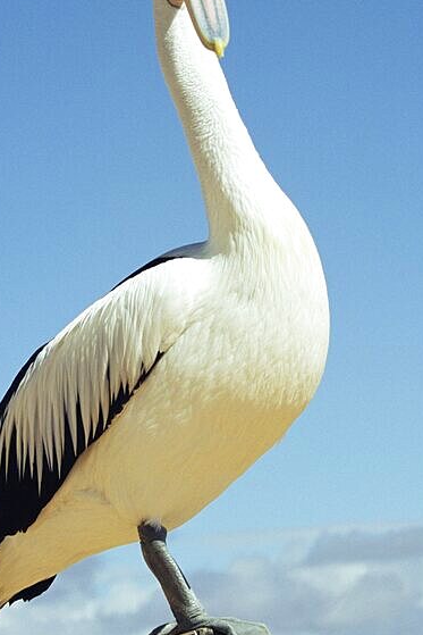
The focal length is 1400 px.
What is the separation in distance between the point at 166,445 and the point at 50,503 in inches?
25.1

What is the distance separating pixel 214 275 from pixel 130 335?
0.36 metres

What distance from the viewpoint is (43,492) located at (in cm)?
513

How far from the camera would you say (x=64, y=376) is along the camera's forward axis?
5120 mm

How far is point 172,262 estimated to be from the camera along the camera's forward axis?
4920 mm

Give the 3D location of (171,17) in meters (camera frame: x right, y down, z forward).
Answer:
(-0.15, -1.15, 5.32)

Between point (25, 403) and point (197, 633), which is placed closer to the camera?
point (197, 633)

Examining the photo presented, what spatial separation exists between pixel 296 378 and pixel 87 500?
0.88 metres

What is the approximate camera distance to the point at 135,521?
4881 millimetres

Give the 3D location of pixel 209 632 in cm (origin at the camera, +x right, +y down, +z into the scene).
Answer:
(-1, 98, 441)

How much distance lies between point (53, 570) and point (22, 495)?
396 mm

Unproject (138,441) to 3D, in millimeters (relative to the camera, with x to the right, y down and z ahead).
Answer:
(-248, 422, 4783)

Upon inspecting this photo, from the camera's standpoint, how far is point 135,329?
483cm

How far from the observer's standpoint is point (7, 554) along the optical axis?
5.32m

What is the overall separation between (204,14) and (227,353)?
132cm

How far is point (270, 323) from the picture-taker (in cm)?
471

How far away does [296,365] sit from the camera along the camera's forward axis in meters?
4.76

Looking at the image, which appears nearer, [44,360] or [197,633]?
[197,633]

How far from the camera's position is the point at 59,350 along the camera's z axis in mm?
5213

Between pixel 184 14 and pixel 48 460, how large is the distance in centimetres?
177
